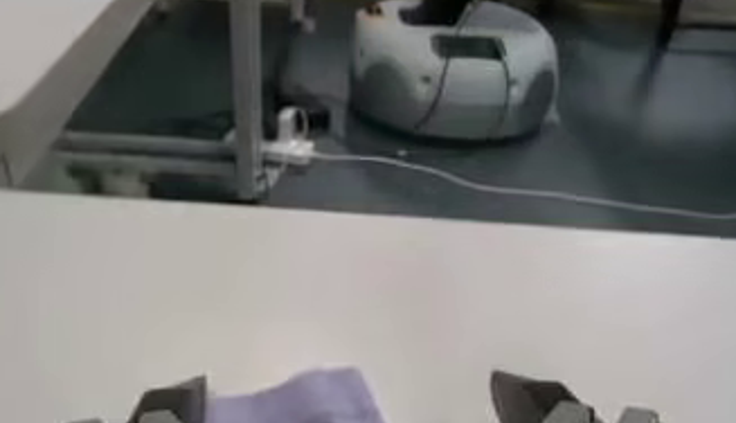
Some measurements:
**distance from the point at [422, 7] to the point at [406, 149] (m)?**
0.40 meters

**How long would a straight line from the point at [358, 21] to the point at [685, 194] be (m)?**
1.00 meters

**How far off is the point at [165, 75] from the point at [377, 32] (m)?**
0.75 meters

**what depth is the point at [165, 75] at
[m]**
2.38 meters

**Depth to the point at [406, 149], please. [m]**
2.09 meters

